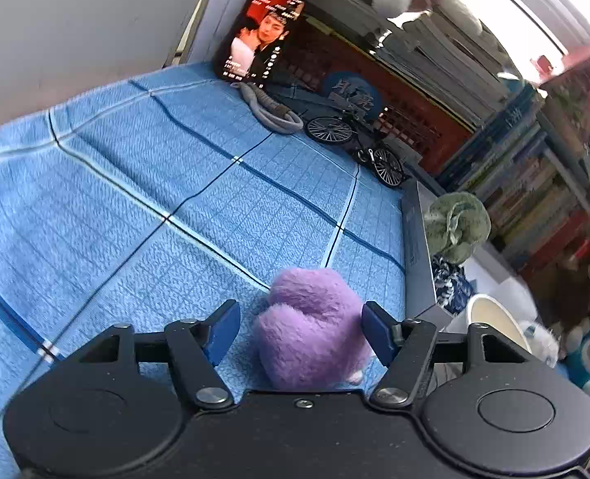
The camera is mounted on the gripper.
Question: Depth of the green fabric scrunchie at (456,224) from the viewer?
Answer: 30.0 centimeters.

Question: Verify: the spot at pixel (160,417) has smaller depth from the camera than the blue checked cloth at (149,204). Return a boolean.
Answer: True

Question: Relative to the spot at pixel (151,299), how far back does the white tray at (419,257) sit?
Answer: 13.3 centimeters.

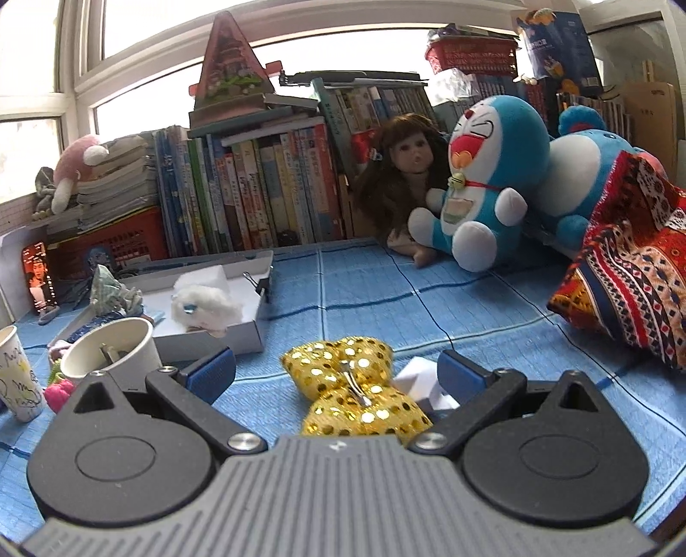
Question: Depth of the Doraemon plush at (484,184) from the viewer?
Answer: 35.6 centimeters.

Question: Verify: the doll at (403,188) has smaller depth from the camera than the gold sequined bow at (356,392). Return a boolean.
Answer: False

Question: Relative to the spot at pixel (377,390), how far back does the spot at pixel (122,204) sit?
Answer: 34.2 centimeters.

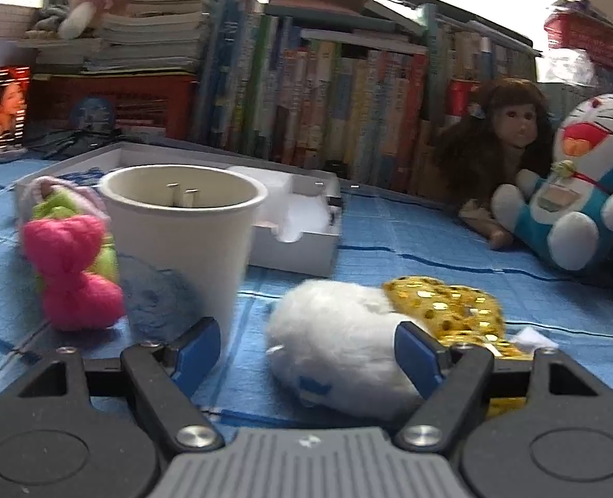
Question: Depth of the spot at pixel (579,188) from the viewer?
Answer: 35.4 centimeters.

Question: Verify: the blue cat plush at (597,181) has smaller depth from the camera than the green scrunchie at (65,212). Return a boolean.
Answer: False

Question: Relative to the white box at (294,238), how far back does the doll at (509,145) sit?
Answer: 19.2 centimeters.

